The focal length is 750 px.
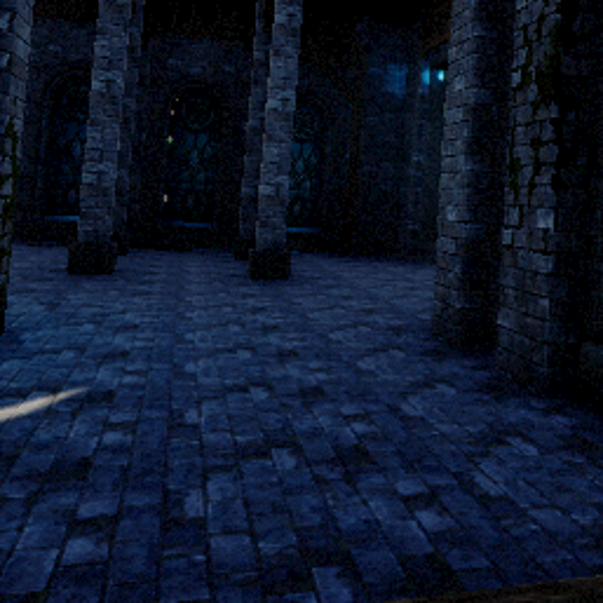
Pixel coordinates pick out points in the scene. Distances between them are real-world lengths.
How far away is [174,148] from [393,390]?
672 inches

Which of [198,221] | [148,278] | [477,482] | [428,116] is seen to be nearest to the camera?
[477,482]

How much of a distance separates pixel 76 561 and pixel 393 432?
2232 mm

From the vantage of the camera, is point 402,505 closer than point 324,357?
Yes

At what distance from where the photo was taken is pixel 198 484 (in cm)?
422

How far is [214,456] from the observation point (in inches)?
183

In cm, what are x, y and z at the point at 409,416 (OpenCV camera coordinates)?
(79, 79, 548)

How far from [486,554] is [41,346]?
538 centimetres

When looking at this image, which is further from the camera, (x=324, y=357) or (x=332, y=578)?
(x=324, y=357)

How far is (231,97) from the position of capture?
70.7 feet

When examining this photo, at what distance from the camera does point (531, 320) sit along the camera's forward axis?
20.5 feet

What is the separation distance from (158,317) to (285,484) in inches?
221

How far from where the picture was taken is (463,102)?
26.1 feet

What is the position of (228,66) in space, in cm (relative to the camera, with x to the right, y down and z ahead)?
(-201, -673, 2142)

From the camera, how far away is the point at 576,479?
13.9ft

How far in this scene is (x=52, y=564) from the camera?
11.1 feet

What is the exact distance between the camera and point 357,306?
11185 millimetres

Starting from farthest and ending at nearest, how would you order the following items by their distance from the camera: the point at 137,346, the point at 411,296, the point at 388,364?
1. the point at 411,296
2. the point at 137,346
3. the point at 388,364

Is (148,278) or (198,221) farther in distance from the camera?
(198,221)

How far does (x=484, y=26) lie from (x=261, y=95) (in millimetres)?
10929

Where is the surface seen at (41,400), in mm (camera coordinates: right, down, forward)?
(-1706, 608, 5819)

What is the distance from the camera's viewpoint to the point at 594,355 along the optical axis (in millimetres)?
5181

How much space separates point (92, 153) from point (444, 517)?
457 inches
